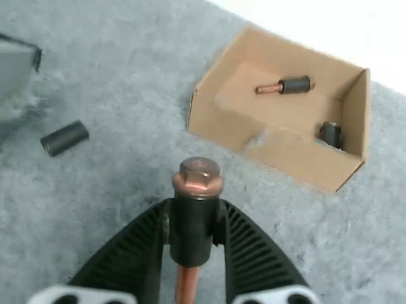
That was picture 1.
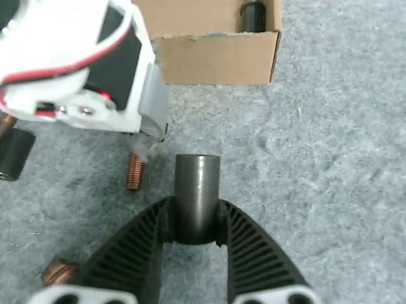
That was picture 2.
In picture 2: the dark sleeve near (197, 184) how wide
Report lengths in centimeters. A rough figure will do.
2 cm
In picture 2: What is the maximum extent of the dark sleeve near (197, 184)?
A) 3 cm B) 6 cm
A) 3 cm
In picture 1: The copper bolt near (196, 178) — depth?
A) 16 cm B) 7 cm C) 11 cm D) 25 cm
C) 11 cm
